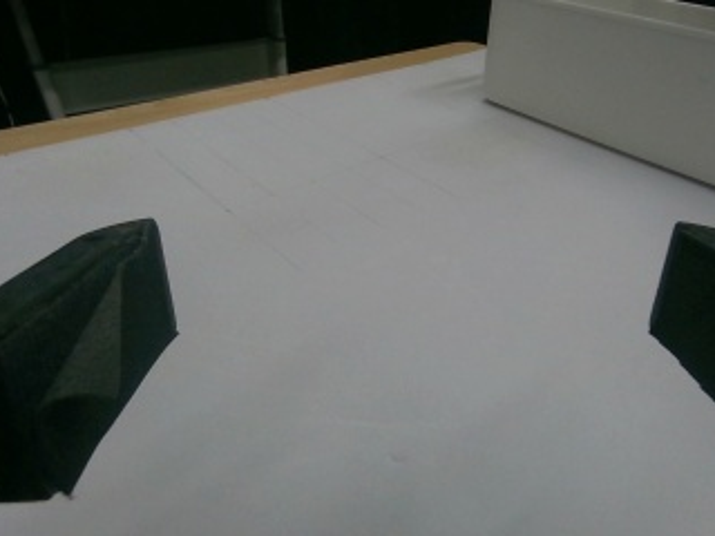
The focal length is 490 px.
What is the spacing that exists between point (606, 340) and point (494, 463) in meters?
0.088

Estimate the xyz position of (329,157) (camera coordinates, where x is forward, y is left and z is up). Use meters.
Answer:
(0.352, 0.019, 0.080)

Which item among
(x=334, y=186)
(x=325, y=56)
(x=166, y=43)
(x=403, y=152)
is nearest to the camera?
(x=334, y=186)

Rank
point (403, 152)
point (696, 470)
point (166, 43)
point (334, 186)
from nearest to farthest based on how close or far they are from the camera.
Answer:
point (696, 470)
point (334, 186)
point (403, 152)
point (166, 43)

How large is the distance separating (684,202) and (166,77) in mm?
1736

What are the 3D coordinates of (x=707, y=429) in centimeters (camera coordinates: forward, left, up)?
(17.7, -13.5, -6.2)

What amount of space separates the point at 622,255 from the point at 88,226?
11.73 inches

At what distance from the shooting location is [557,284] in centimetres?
24.4

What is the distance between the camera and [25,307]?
59 millimetres

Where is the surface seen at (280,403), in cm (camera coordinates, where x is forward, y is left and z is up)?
(18.5, 2.9, -5.1)

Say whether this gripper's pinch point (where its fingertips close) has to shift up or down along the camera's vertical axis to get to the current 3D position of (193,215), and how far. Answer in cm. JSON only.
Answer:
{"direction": "up", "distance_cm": 2.6}

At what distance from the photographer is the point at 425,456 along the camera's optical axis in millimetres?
168

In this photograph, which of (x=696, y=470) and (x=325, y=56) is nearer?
(x=696, y=470)

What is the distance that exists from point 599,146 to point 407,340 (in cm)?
28.0

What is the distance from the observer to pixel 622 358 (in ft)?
0.671

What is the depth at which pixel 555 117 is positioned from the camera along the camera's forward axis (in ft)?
1.301

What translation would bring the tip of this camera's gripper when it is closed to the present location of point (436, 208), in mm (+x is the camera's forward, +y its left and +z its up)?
(193, -38, 32)

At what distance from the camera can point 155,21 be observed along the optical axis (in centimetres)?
162.9

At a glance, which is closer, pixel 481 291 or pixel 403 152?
pixel 481 291

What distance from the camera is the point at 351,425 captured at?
0.178 meters

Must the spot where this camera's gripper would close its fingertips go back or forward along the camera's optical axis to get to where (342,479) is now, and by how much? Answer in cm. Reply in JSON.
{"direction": "forward", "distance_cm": 5.4}

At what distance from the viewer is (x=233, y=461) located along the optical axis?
16.7 centimetres

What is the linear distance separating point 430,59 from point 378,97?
0.167m

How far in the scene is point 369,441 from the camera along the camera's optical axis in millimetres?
173

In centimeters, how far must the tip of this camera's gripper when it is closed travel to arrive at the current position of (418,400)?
9.8

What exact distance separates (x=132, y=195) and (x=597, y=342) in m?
0.272

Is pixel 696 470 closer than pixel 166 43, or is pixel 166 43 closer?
pixel 696 470
